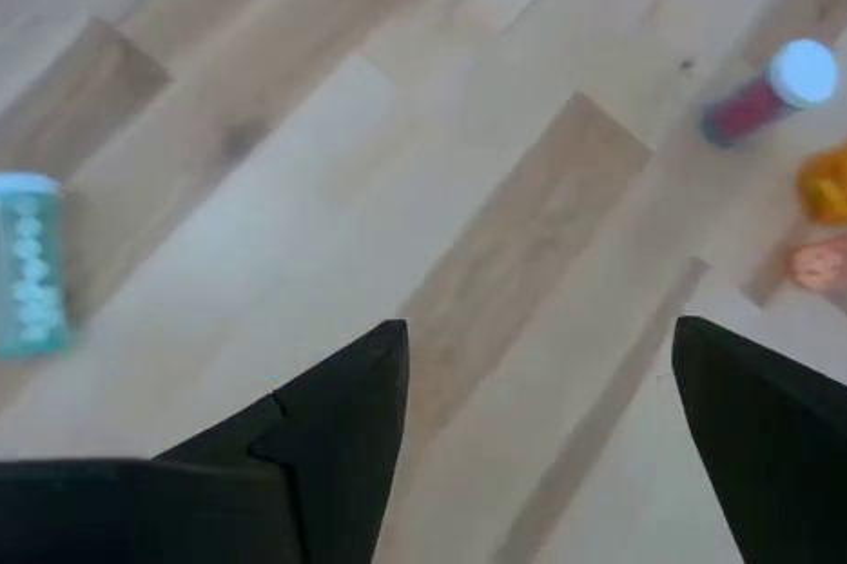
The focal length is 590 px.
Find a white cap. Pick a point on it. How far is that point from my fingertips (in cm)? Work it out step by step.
Where the fingertips would meet: at (542, 346), depth ≈ 11.0 cm
White cap: at (802, 68), depth ≈ 22.8 cm
Forward = object depth − fingertip depth = 22.8 − 11.0 = 11.8 cm
Right of the fingertips ≈ 11.3 cm
Down from the fingertips ≈ -8.8 cm
Total distance = √(forward² + right² + down²) = √(11.8² + 11.3² + (-8.8)²) = 18.6 cm
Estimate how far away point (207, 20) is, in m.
0.25
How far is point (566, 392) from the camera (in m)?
0.25
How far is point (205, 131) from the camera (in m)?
0.24
